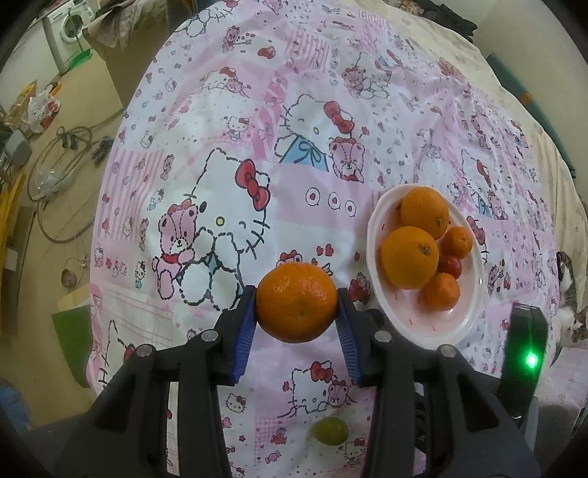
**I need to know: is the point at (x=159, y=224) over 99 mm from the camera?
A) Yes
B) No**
A

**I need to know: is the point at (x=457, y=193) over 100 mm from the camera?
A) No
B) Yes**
B

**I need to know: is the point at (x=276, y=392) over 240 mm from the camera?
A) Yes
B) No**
B

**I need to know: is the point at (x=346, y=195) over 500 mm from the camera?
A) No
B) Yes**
A

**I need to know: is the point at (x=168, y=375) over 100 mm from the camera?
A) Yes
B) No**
B

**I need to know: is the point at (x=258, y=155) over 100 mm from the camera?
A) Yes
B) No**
A

